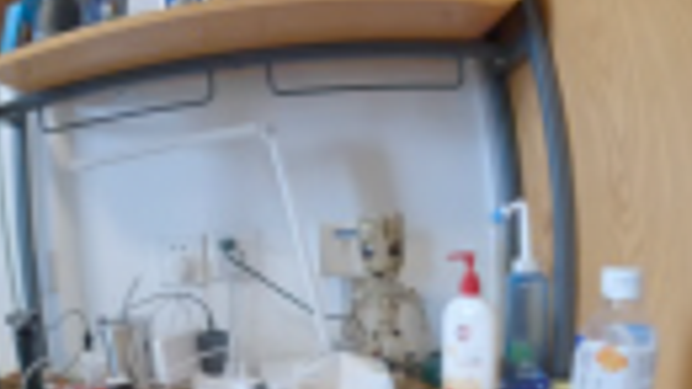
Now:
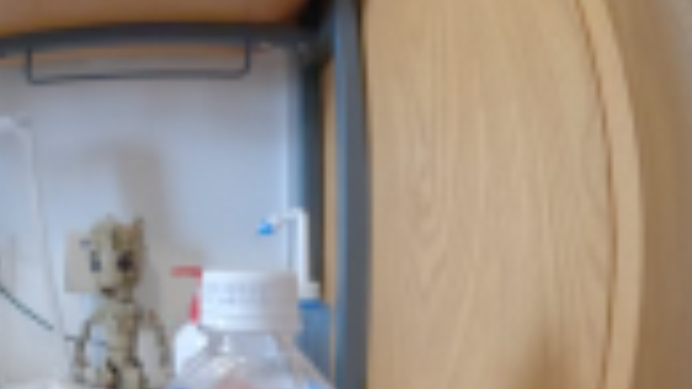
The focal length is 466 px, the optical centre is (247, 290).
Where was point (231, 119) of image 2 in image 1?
[439, 120]
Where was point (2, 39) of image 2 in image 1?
[237, 55]
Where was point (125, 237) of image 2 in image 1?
[392, 228]
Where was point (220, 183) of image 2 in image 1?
[438, 176]
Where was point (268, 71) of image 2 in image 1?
[462, 76]
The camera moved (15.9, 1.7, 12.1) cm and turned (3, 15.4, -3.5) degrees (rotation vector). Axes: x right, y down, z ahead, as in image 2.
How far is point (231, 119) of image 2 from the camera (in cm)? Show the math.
Same point in image 1: (439, 120)
Lens distortion: too large to triangulate
Depth: about 63.7 cm
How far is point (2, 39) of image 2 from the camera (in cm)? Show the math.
Same point in image 1: (237, 55)
Lens distortion: too large to triangulate
Depth: about 47.1 cm
